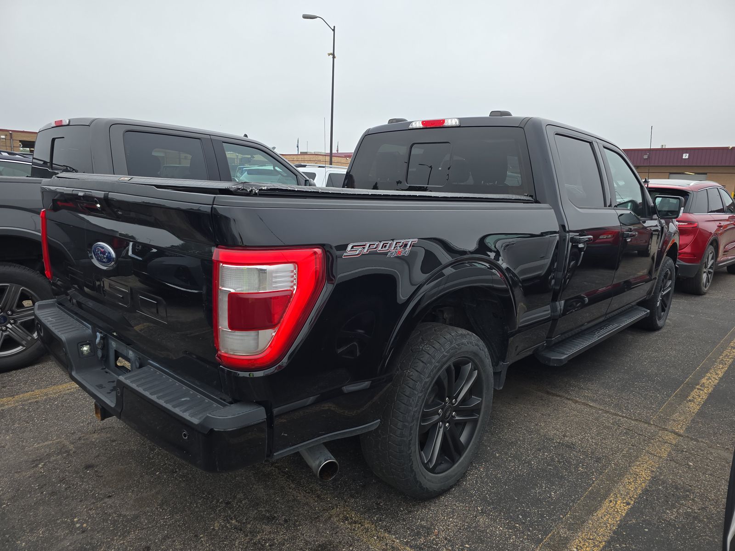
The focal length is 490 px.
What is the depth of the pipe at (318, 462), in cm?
191.6
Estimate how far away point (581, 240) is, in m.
3.03
